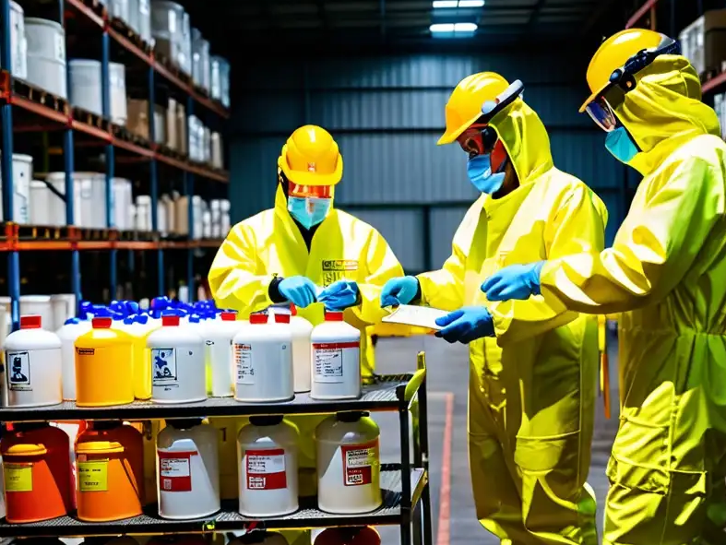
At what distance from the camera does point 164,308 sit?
3925 millimetres

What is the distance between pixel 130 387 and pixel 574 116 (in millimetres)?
17066

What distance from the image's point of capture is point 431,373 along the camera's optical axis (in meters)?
13.3

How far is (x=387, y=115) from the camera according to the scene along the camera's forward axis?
63.7 feet

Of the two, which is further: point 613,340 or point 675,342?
point 613,340

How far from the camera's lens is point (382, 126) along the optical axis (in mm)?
19392

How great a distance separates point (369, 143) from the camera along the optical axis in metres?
19.4

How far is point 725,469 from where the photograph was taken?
3.00m

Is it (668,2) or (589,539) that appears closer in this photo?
(589,539)

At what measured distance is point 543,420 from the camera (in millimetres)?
3535

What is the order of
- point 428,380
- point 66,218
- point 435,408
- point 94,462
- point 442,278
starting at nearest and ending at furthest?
point 94,462 → point 442,278 → point 66,218 → point 435,408 → point 428,380

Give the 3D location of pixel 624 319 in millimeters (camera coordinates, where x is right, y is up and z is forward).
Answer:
(990, -178, 3220)

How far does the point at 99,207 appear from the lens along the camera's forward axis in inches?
336

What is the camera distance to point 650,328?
3.02 meters

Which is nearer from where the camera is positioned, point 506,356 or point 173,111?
point 506,356

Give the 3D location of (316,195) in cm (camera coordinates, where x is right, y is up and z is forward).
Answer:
(-23, 38, 431)

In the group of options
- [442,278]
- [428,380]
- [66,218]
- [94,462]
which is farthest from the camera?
[428,380]

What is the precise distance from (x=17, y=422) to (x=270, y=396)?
118 centimetres

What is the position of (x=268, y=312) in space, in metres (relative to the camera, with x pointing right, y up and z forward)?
(-0.41, -0.17, 3.76)

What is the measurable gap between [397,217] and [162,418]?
53.5ft

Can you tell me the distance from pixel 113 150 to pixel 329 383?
701 cm

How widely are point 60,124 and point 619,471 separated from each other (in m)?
6.11

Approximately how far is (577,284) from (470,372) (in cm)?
106
